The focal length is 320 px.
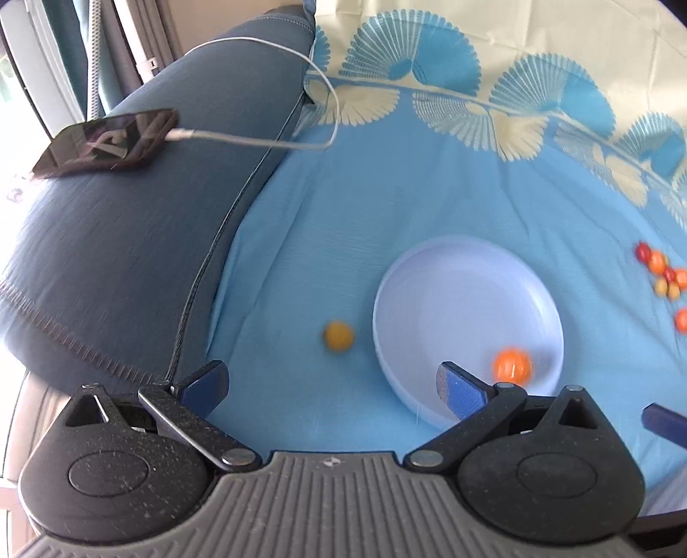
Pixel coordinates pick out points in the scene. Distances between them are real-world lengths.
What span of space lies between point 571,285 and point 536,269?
0.177 ft

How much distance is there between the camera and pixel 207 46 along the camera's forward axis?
1.144 feet

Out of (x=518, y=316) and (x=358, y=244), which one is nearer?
(x=518, y=316)

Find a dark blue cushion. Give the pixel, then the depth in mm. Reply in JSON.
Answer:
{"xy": [129, 240], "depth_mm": 204}

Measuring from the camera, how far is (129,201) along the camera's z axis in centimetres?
20.5

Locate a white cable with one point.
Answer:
(258, 141)

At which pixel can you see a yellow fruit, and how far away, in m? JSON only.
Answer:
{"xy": [338, 336], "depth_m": 0.283}

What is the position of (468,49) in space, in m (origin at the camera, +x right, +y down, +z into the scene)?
(0.235, -0.421, 0.414)

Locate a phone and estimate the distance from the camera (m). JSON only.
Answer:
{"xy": [107, 141], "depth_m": 0.209}

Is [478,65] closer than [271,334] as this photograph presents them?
No

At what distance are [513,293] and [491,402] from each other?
261mm

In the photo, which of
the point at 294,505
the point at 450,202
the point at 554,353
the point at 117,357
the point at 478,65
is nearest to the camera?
the point at 294,505

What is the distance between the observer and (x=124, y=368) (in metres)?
0.189

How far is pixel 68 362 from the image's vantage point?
154mm

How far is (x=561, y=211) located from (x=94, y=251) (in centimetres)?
53.9

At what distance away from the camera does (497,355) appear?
272 mm

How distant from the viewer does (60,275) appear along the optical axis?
163 mm

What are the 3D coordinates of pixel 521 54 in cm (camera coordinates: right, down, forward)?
(33.3, -41.7, 38.4)

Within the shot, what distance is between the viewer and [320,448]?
0.244m

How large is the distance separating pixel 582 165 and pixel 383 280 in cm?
45.5

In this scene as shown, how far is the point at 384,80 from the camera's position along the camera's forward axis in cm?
49.1
